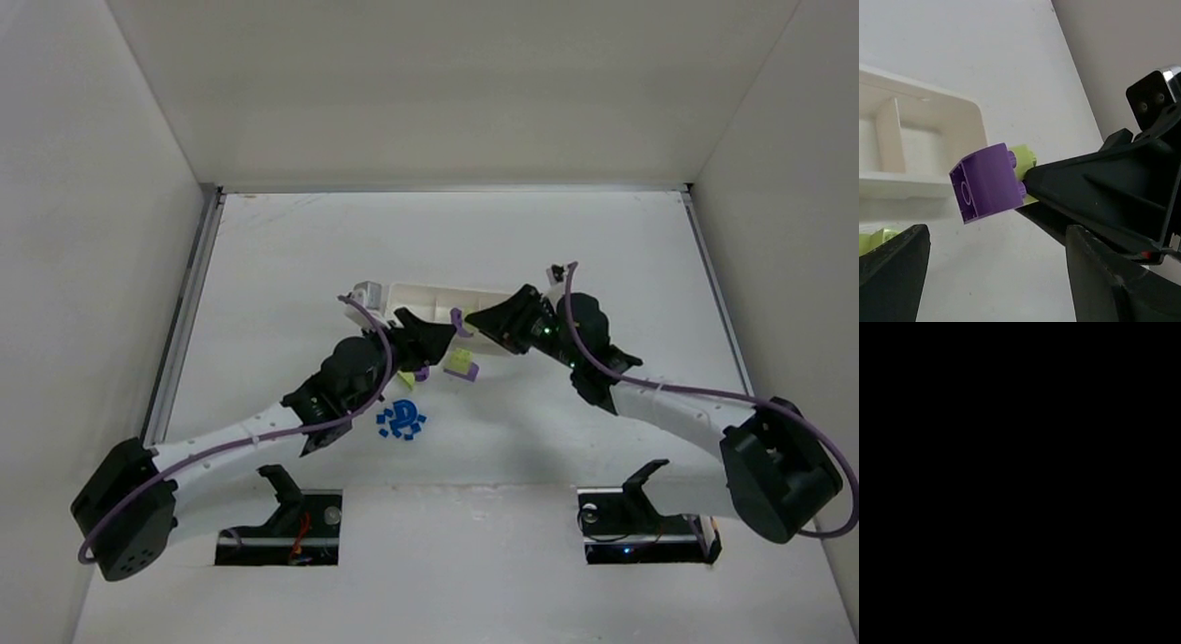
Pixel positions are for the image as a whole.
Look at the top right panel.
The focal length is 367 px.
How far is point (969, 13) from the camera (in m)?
0.537
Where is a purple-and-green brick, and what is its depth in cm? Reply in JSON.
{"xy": [985, 182], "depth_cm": 17.8}
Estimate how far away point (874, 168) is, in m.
0.331
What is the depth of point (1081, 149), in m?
0.655
